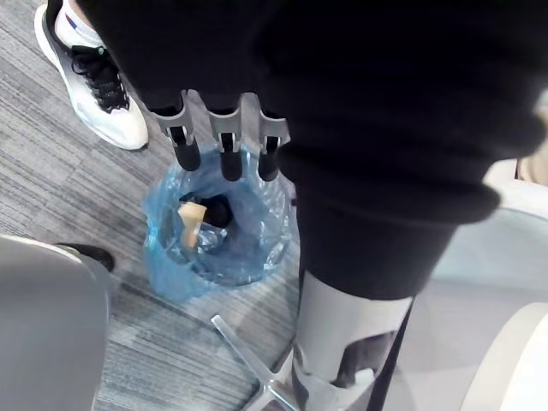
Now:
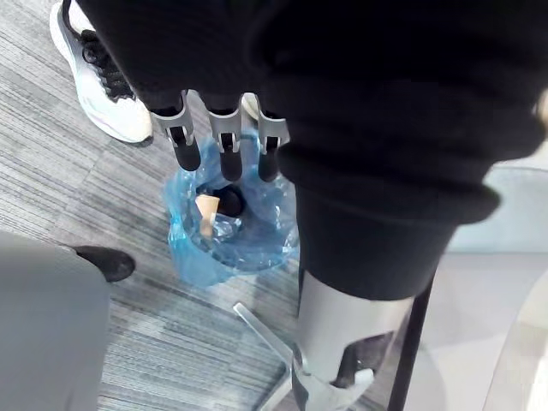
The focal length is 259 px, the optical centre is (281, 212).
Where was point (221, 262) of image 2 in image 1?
[199, 275]
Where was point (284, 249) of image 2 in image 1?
[265, 266]
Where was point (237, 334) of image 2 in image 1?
[213, 347]
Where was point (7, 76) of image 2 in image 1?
[0, 66]
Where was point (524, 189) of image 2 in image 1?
[506, 228]
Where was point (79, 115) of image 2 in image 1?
[70, 111]
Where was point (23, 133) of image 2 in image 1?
[9, 124]
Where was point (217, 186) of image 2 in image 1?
[205, 195]
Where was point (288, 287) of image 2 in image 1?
[270, 302]
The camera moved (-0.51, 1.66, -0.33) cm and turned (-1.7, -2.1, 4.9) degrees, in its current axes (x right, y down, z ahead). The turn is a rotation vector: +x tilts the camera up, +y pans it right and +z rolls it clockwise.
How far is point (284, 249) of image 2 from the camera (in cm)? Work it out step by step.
Same point in image 1: (265, 266)
Lens distortion: small
Corrected for the turn = (265, 266) rotated by (1.7, 2.1, -4.9) degrees = (279, 259)
Parallax in y = 259 − 249 = 10 px
Pixels from centre = 259 − 212 = 47 px
Depth = (focal length × move down − pixels from centre × move ahead) / parallax = (259 × 1.66 − 47 × (-0.33)) / 10 = (429.94 − (-15.51)) / 10 = 445.45 / 10 = 44.5 cm
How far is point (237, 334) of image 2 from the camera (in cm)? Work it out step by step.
Same point in image 1: (213, 347)
Lens distortion: small
Corrected for the turn = (213, 347) rotated by (1.7, 2.1, -4.9) degrees = (235, 341)
Parallax in y = 341 − 334 = 7 px, too small to triangulate
Depth ≈ 64.5 cm
